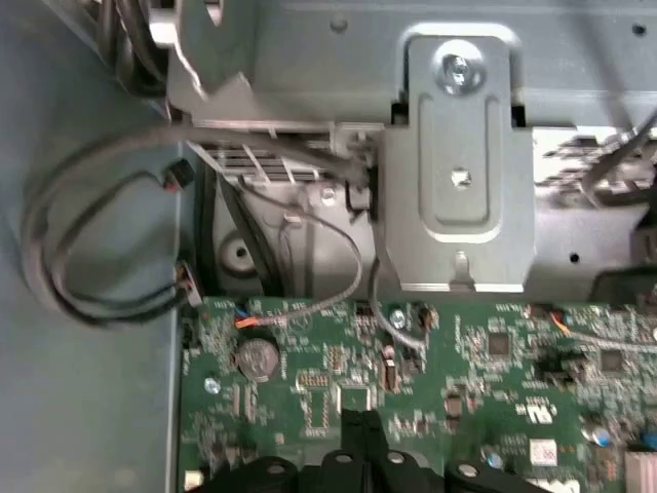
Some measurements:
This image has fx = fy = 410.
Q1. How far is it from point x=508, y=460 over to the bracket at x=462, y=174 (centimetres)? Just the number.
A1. 15.7

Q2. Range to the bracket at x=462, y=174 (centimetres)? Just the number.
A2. 13.0

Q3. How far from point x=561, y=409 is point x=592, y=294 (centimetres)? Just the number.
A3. 6.6

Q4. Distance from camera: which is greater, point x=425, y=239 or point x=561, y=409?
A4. point x=561, y=409

